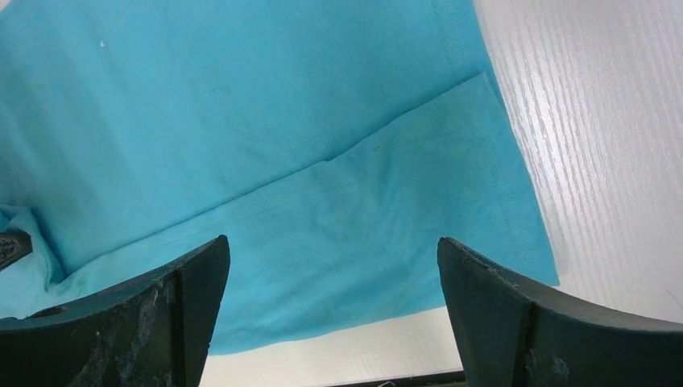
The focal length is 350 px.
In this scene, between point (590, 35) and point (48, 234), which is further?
point (48, 234)

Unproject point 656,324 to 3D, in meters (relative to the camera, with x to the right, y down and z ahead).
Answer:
(0.057, 0.023, 0.062)

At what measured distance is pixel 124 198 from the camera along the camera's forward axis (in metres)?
0.28

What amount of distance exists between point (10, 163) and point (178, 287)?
328 mm

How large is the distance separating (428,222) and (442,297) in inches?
2.02

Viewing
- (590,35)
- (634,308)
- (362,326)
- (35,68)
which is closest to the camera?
(590,35)

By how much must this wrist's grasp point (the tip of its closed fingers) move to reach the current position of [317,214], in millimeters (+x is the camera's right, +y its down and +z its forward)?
(-12, -8, 81)

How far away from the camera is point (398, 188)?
208 millimetres

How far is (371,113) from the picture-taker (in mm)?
203

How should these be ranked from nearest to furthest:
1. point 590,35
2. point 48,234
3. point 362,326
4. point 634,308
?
1. point 590,35
2. point 634,308
3. point 362,326
4. point 48,234

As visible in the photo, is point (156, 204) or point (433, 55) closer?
point (433, 55)

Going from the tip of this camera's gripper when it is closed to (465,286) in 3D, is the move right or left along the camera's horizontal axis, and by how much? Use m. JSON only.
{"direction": "right", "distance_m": 0.045}

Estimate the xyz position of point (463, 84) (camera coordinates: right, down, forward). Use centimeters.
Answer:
(6.3, -5.8, 18.1)

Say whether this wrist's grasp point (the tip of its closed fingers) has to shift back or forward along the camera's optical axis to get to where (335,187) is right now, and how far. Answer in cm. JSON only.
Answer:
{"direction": "forward", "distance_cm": 7.1}

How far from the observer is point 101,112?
0.26m

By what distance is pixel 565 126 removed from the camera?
17.6cm

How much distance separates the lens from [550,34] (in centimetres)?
16.8

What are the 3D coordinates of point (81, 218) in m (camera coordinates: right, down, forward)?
(-0.226, 0.020, 0.298)

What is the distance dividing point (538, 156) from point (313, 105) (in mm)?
129

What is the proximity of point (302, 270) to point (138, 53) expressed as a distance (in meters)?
0.19

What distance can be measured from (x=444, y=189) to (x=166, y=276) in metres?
0.15

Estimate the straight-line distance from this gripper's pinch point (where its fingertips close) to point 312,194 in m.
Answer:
0.08

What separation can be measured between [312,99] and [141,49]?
5.11 inches

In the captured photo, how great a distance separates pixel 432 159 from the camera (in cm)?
19.8

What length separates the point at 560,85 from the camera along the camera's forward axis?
172 mm

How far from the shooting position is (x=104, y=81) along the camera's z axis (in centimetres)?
25.2

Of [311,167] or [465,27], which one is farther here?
[311,167]
